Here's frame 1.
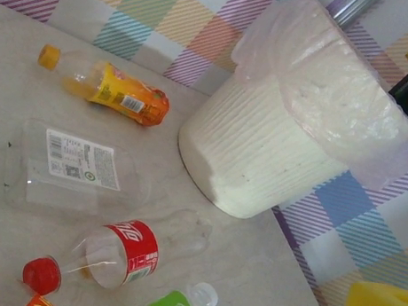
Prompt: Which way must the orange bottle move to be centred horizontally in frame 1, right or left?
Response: right

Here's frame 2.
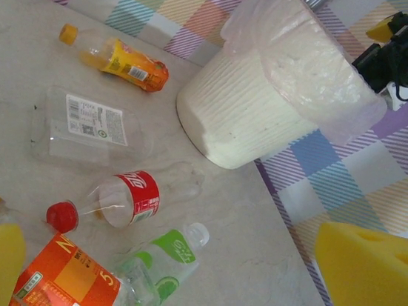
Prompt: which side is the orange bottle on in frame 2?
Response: left

